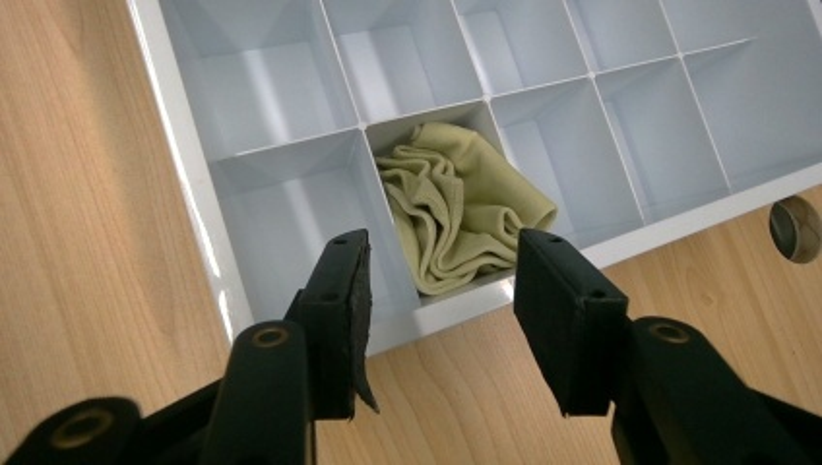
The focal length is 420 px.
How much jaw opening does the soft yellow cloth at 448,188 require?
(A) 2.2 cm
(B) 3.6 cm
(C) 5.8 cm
C
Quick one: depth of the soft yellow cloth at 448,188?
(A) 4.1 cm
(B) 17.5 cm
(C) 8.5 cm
B
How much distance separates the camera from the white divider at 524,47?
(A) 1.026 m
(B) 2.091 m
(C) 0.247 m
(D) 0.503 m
C
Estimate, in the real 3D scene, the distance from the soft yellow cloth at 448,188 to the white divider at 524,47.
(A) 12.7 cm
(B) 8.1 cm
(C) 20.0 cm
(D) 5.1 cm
A
